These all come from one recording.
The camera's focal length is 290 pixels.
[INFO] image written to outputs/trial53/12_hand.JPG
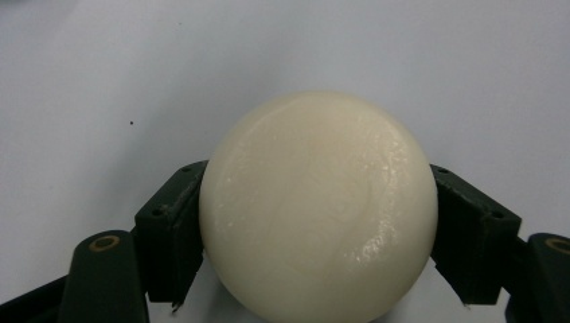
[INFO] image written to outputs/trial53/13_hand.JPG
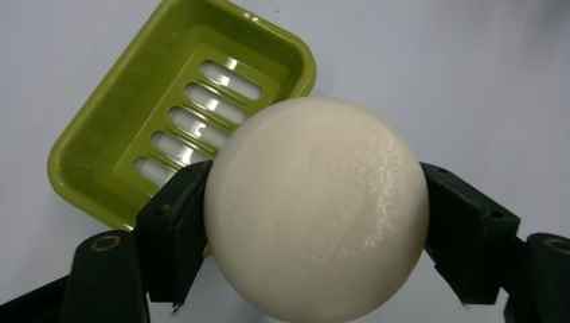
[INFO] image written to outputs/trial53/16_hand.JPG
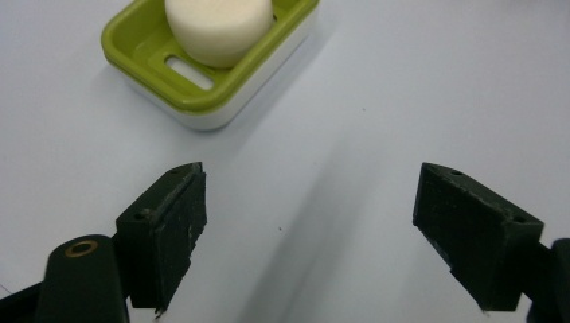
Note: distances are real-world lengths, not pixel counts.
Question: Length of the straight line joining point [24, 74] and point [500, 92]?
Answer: 341 mm.

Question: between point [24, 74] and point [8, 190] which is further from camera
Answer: Point [24, 74].

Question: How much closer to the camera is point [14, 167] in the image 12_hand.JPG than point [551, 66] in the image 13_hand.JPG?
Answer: 91 mm.

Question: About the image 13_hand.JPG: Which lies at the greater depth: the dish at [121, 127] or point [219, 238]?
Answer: The dish at [121, 127].

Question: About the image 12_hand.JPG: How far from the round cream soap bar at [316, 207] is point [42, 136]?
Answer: 117 mm.

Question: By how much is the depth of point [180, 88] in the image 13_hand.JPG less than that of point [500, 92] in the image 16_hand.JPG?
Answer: 30 mm.

